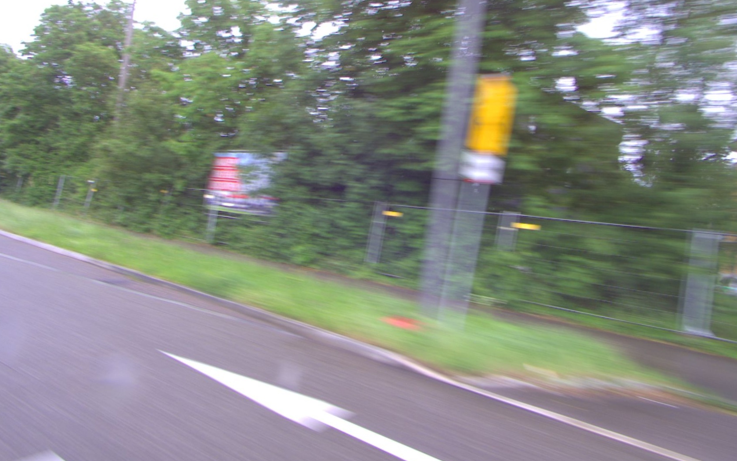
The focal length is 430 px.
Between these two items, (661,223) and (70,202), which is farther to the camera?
(70,202)

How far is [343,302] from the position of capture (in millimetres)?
7194

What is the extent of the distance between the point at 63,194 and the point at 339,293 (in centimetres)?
2270

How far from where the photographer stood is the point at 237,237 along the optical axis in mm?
14850

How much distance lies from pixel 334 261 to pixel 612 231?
6.79 metres

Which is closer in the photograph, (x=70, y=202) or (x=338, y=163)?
(x=338, y=163)

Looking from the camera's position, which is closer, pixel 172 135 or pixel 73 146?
pixel 172 135

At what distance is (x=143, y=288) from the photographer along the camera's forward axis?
7.77 m

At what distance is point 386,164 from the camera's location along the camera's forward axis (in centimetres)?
1281

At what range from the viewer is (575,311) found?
28.4ft

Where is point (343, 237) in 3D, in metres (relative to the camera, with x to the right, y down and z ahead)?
(-0.74, 0.21, 12.58)

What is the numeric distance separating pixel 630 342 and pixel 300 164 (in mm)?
9453

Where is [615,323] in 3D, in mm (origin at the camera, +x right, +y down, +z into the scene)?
(4686, 1698, 8165)

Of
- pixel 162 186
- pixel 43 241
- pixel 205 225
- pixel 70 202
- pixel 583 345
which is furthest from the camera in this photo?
pixel 70 202

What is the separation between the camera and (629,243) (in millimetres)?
9354

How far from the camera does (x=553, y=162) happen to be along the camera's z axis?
11.0 meters

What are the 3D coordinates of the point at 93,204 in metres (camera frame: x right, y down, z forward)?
(-13.43, -1.21, 21.30)

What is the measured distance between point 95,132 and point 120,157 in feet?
34.1

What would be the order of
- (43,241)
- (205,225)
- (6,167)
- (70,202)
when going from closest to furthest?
(43,241) < (205,225) < (70,202) < (6,167)

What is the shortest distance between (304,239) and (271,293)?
5.92 metres

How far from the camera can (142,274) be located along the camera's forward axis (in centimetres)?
851

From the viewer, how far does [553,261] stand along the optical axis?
38.5ft

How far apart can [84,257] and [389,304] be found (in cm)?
748
